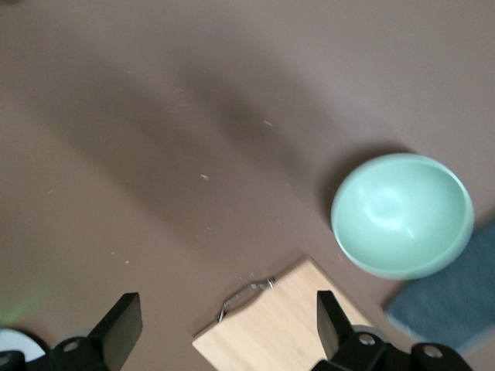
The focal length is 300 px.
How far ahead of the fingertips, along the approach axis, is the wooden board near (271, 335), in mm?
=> In the pointing direction, the distance still to close between the jaws and the wooden board near (271, 335) is 253mm.
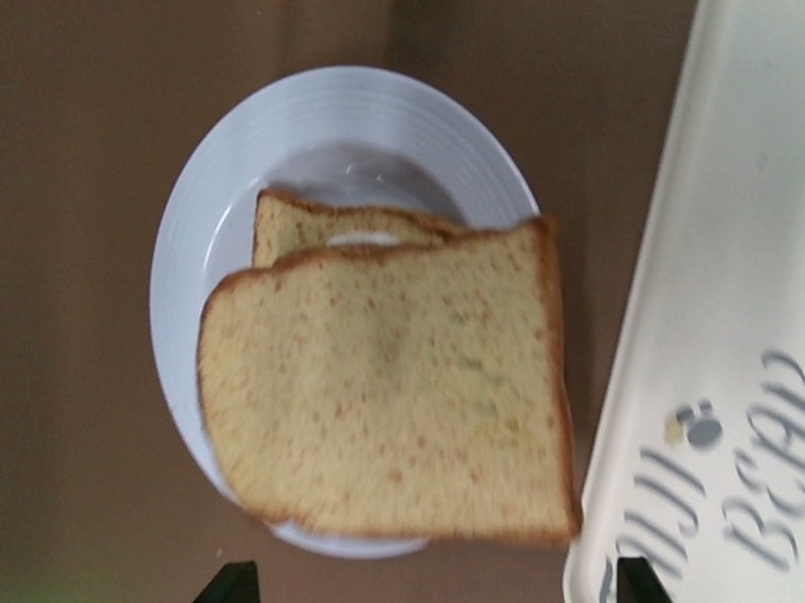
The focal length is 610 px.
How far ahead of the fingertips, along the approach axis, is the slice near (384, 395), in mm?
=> In the pointing direction, the distance still to close between the jaws and the slice near (384, 395) is 74mm.
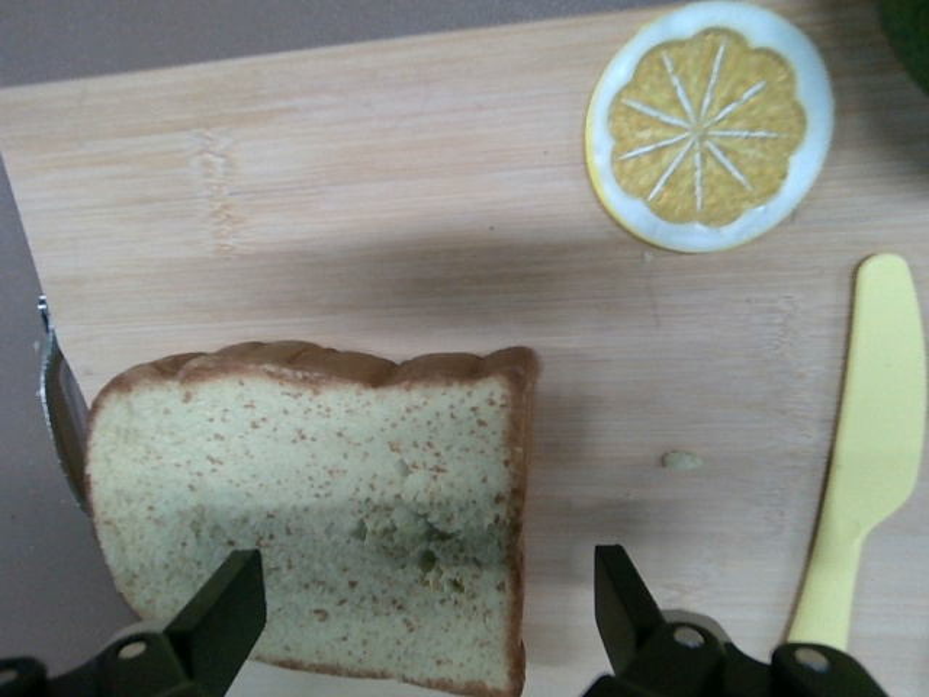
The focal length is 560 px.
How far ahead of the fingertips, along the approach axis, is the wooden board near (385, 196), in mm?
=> In the pointing direction, the distance still to close between the jaws and the wooden board near (385, 196) is 6mm.
